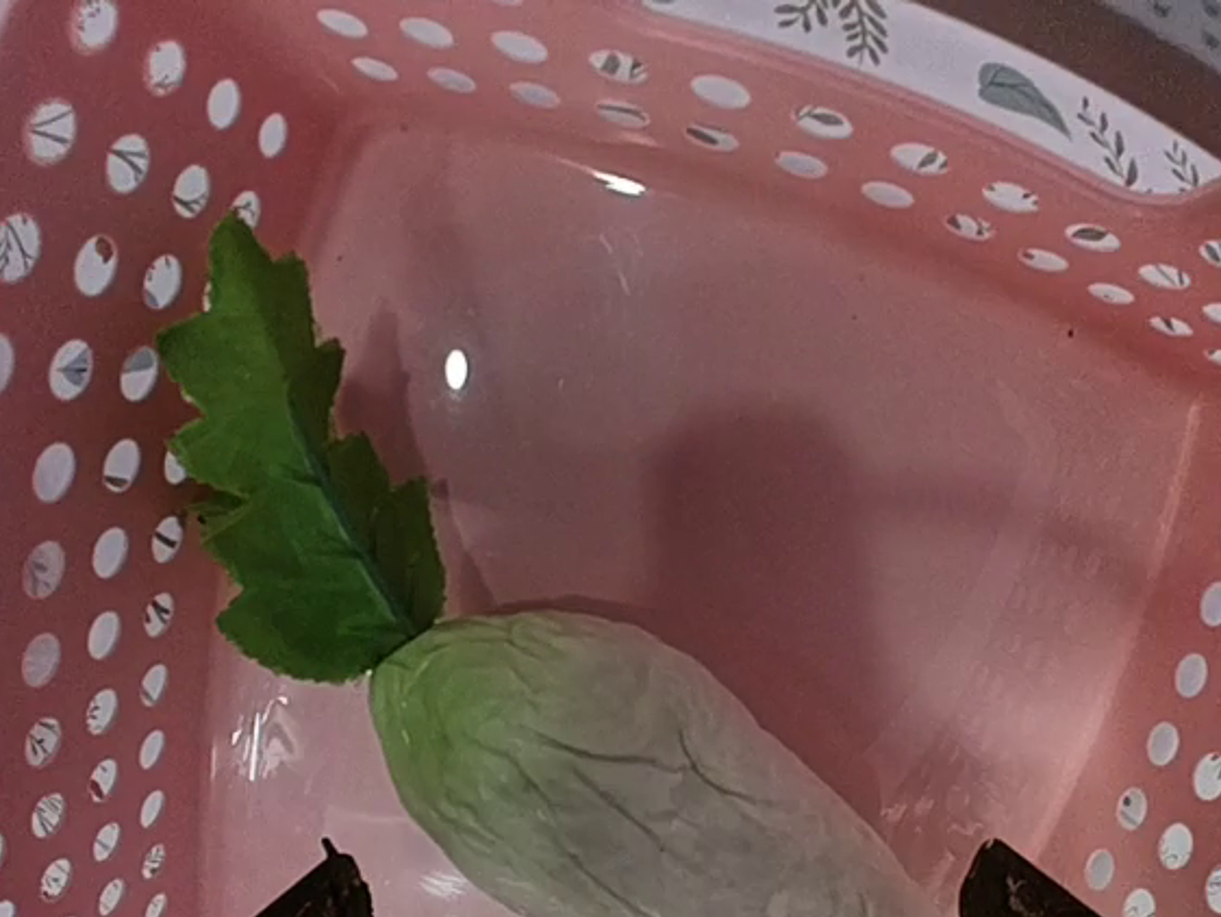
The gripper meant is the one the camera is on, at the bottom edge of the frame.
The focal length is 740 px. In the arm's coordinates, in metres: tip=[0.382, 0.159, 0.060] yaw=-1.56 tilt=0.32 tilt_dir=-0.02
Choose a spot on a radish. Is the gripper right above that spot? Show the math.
Radish: pixel (652, 826)
Going straight down, the gripper lands at: (664, 895)
Error right in the image ≈ -0.002 m
Error up in the image ≈ 0.010 m
Image right, in the arm's axes = (cos(yaw), sin(yaw)) = (cos(-1.56), sin(-1.56)) = (0.011, -1.000)
Image up, in the arm's axes = (-sin(yaw), cos(yaw)) = (1.000, 0.011)
Move = error right * image right + error up * image up = -0.002 * (0.011, -1.000) + 0.010 * (1.000, 0.011) = (0.010, 0.002) m
New position = tip + move = (0.382, 0.159) + (0.010, 0.002) = (0.392, 0.161) m
Distance to move = sqrt(0.010^2 + 0.002^2) = 0.010 m
Lined up (within 0.02 m)? 0.010 < 0.02, so yes
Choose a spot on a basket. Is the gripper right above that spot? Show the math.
Basket: pixel (1185, 544)
Going straight down, the gripper lands at: (664, 895)
Error right in the image ≈ 0.110 m
Error up in the image ≈ 0.039 m
Image right, in the arm's axes = (cos(yaw), sin(yaw)) = (cos(-1.56), sin(-1.56)) = (0.011, -1.000)
Image up, in the arm's axes = (-sin(yaw), cos(yaw)) = (1.000, 0.011)
Move = error right * image right + error up * image up = 0.110 * (0.011, -1.000) + 0.039 * (1.000, 0.011) = (0.040, -0.110) m
New position = tip + move = (0.382, 0.159) + (0.040, -0.110) = (0.422, 0.049) m
Distance to move = sqrt(0.040^2 + (-0.110)^2) = 0.117 m
Lined up (within 0.02 m)? 0.117 >= 0.02, so no
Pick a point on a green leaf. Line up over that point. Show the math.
Green leaf: pixel (305, 500)
Going straight down, the gripper lands at: (664, 895)
Error right in the image ≈ -0.047 m
Error up in the image ≈ 0.056 m
Image right, in the arm's axes = (cos(yaw), sin(yaw)) = (cos(-1.56), sin(-1.56)) = (0.011, -1.000)
Image up, in the arm's axes = (-sin(yaw), cos(yaw)) = (1.000, 0.011)
Move = error right * image right + error up * image up = -0.047 * (0.011, -1.000) + 0.056 * (1.000, 0.011) = (0.055, 0.048) m
New position = tip + move = (0.382, 0.159) + (0.055, 0.048) = (0.437, 0.207) m
Distance to move = sqrt(0.055^2 + 0.048^2) = 0.073 m
Lined up already (within 0.02 m)? 0.073 >= 0.02, so no
